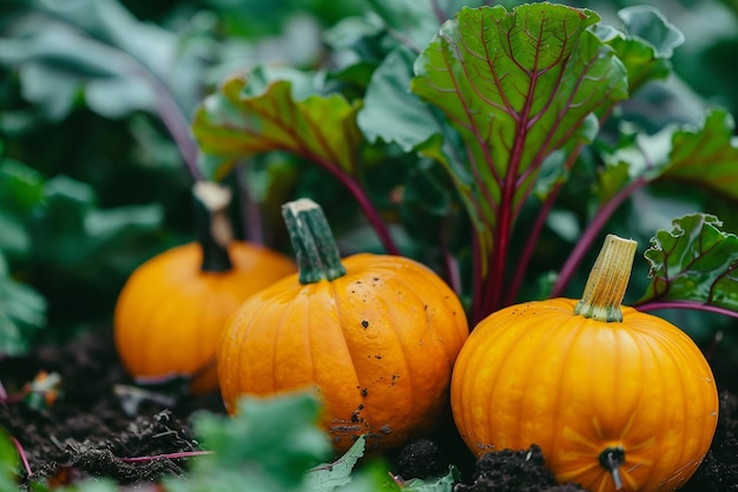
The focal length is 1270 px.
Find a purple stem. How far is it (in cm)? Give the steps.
Pixel: (536, 233)
Opposite edges: (506, 303), (579, 144)
Size in the image = √((579 - 506)² + (303 - 144)²) = 175 px
True size ≈ 11.7 cm
Depth = focal length · true size / size in the image = 1270 · 11.7 / 175 = 84.9 cm
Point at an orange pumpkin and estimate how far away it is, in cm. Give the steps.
Pixel: (348, 339)
Opposite edges: (244, 303), (449, 372)
Size in the image = √((449 - 244)² + (372 - 303)²) = 216 px
True size ≈ 12.7 cm
Depth = focal length · true size / size in the image = 1270 · 12.7 / 216 = 74.7 cm
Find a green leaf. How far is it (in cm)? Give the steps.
Pixel: (276, 123)
Opposite edges: (195, 118), (357, 128)
Size in the image = √((357 - 195)² + (128 - 118)²) = 162 px
True size ≈ 11.1 cm
Depth = focal length · true size / size in the image = 1270 · 11.1 / 162 = 87.0 cm
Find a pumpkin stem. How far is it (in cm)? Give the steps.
Pixel: (213, 225)
Opposite edges: (209, 182), (218, 270)
Size in the image = √((218 - 209)² + (270 - 182)²) = 88 px
True size ≈ 6.6 cm
Depth = focal length · true size / size in the image = 1270 · 6.6 / 88 = 95.2 cm
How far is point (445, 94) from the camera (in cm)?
76.1
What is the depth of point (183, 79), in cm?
115.6
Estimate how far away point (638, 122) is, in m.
0.975
